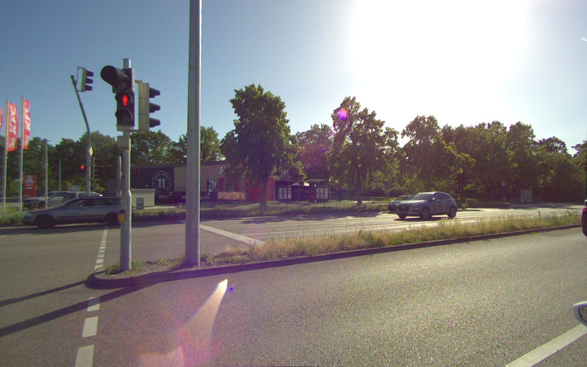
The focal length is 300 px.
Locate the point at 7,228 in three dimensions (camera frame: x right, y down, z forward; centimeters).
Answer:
(-1249, 179, 1302)

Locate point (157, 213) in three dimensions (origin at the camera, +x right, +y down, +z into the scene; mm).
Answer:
(-8646, 1670, 18877)

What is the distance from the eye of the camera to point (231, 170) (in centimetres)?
2560

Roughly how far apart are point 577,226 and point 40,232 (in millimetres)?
18923

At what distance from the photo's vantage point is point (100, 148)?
6790 centimetres

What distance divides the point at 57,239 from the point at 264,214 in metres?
13.4

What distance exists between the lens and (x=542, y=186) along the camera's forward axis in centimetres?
5940

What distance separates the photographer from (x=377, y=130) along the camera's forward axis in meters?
33.6

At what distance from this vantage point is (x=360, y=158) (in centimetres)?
3243

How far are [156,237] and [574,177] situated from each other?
76510mm

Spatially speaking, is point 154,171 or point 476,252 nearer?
point 476,252

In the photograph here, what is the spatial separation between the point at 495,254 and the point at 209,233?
847cm

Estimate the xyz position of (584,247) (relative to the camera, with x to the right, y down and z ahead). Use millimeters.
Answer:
(7679, 1574, 8000)

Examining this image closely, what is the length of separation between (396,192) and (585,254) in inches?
2393

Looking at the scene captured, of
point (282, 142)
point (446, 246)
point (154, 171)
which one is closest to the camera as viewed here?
point (446, 246)

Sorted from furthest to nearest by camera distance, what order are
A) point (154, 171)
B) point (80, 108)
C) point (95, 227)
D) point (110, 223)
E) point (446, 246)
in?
point (154, 171) → point (110, 223) → point (80, 108) → point (95, 227) → point (446, 246)

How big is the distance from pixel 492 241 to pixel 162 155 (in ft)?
253

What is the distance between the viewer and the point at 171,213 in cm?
1957

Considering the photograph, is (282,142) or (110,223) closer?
(110,223)

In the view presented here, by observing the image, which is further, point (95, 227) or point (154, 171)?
point (154, 171)

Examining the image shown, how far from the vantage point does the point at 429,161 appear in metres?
38.0

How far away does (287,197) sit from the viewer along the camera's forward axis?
133 ft

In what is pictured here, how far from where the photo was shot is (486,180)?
49302 millimetres
